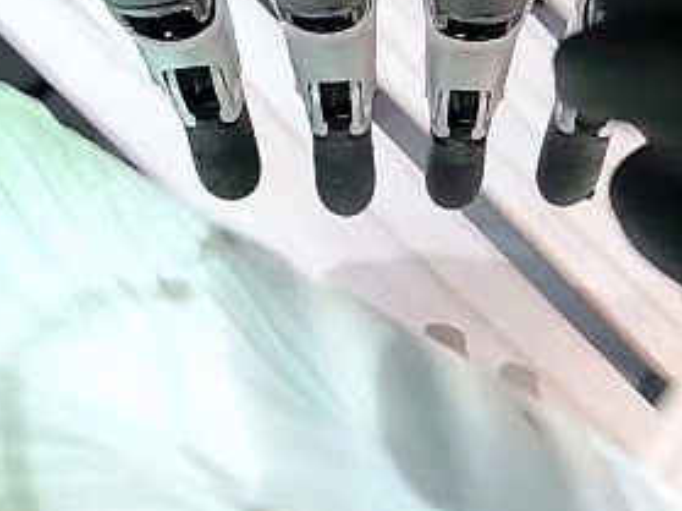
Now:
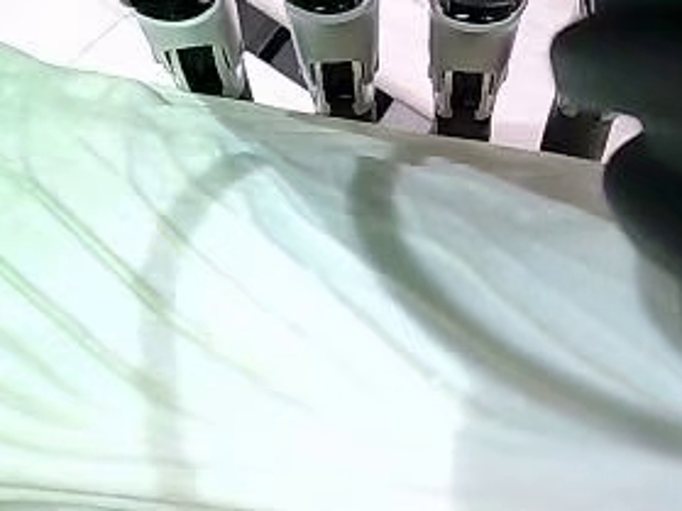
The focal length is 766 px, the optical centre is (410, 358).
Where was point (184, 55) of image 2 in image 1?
moved
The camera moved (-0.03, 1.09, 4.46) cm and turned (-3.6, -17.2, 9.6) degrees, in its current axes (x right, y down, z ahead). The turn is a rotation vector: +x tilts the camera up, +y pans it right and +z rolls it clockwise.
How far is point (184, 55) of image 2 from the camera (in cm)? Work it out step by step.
In image 1: it moved, so can't triangulate
Estimated depth ≈ 12.8 cm
